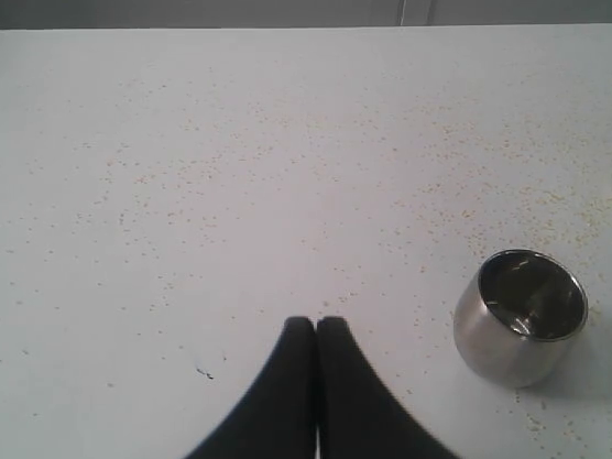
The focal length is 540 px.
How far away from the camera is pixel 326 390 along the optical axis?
0.287 feet

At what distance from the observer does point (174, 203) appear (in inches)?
18.79

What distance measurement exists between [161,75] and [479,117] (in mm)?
346

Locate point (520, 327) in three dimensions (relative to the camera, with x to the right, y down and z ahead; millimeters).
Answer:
(153, 70, 392)

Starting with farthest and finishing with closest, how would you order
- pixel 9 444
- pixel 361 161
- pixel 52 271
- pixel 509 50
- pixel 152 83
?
pixel 509 50 → pixel 152 83 → pixel 361 161 → pixel 52 271 → pixel 9 444

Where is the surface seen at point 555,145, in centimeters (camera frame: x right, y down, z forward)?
(24.5, -8.2, 53.4)

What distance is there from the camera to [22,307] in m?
0.41

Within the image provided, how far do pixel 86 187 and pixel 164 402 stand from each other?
22.0cm

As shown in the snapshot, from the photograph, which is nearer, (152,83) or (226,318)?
(226,318)

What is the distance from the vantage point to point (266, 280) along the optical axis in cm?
42.8

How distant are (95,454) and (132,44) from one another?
0.47 meters

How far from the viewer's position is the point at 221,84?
589 mm

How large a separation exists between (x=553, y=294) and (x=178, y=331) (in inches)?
10.25

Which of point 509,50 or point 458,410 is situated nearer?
point 458,410

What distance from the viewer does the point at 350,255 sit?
0.44 metres

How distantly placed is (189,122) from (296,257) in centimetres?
20.0

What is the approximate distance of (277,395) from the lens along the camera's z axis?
0.09 meters

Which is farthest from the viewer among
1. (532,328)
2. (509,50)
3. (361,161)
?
(509,50)

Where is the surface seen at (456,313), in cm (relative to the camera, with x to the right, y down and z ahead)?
(10.7, 6.0, 39.0)

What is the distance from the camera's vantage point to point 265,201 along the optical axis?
1.577ft

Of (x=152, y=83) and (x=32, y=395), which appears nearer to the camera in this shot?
(x=32, y=395)

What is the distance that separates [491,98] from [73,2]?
2.596ft

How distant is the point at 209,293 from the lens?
0.42 metres
